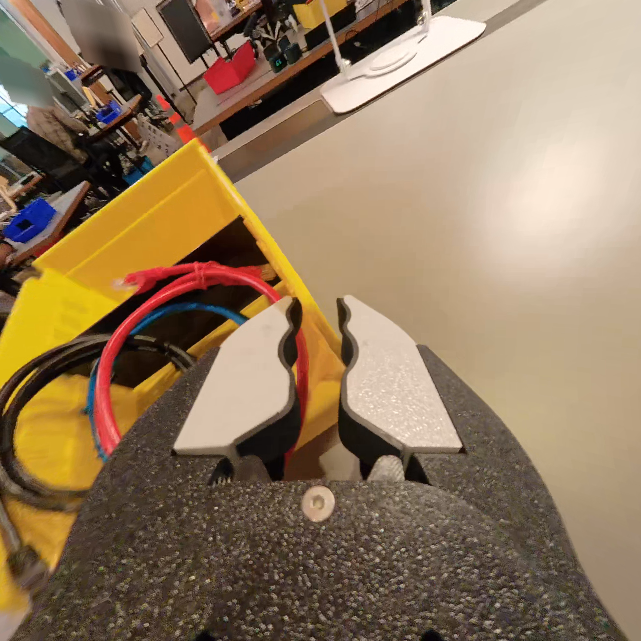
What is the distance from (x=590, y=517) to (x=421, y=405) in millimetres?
116

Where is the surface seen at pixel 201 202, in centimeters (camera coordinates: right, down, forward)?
(-12.7, -12.6, 28.7)

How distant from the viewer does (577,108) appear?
0.774 ft

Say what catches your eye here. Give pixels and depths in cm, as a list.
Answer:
- yellow bin [146,222]: 28.0 cm
- beige table [485,208]: 22.0 cm

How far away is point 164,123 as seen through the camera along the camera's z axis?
4.864 m

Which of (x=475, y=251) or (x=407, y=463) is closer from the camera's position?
(x=407, y=463)

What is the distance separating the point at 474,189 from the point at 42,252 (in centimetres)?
245.2

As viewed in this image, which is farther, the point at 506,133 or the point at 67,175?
the point at 67,175

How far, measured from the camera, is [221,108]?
139.8cm

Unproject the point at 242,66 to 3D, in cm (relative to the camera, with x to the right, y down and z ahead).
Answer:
(-43.1, -140.5, 148.8)

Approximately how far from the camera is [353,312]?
0.112 metres

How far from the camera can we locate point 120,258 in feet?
0.950

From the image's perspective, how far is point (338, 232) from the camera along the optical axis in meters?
0.276

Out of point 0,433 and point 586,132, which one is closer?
point 0,433

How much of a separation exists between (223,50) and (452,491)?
6.693 m

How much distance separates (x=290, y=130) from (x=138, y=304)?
41.4 centimetres

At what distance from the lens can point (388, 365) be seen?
0.281ft

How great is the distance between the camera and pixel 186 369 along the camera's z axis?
0.628 ft
